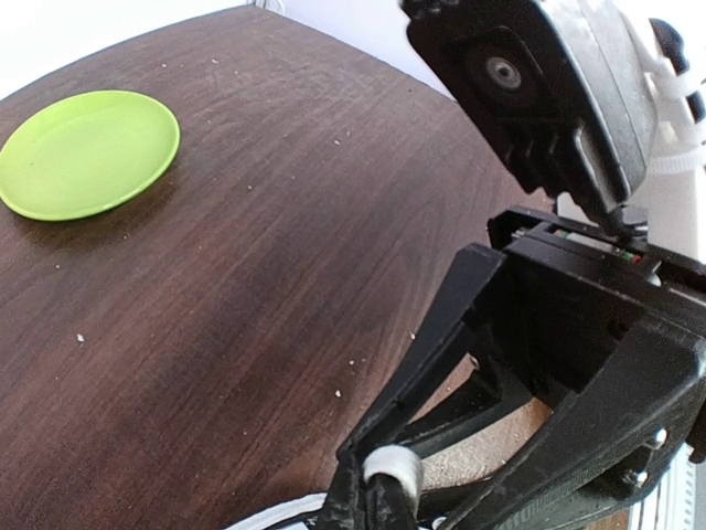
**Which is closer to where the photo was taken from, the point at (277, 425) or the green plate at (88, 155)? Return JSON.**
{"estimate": "point at (277, 425)"}

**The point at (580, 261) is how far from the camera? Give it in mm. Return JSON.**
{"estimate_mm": 91}

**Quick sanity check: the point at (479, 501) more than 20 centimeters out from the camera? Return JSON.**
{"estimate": false}

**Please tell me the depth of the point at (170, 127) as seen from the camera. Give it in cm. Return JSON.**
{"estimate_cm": 24.9}

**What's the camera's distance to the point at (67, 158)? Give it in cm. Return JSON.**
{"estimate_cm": 21.3}

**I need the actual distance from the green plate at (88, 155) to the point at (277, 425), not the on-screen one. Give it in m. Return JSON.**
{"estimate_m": 0.241}

